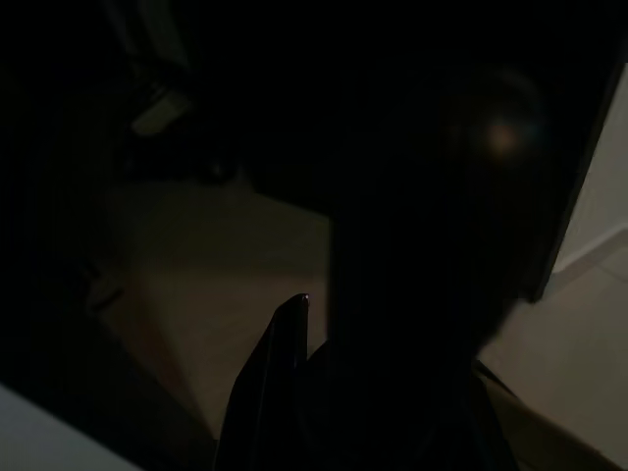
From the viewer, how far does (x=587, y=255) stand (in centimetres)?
97.7

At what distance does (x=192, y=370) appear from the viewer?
0.856 meters

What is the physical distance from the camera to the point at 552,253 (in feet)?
2.804

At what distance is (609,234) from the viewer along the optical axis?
98.3cm

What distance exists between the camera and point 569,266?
3.243 feet

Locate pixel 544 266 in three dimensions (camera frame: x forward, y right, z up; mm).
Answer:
(881, 511, -79)

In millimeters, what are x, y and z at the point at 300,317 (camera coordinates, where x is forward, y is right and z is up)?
(101, -3, -22)

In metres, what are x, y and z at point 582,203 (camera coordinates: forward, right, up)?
(0.826, 0.559, 0.057)

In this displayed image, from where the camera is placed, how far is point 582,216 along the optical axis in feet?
2.834

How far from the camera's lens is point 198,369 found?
2.812 feet

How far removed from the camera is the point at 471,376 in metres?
0.076

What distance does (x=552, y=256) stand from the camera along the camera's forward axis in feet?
2.815

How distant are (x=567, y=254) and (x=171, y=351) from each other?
0.940m
